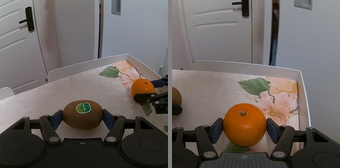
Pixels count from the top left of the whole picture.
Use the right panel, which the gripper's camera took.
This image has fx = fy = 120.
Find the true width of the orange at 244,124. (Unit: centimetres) 5
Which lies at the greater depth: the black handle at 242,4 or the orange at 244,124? black handle
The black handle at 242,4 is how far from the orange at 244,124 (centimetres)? 108
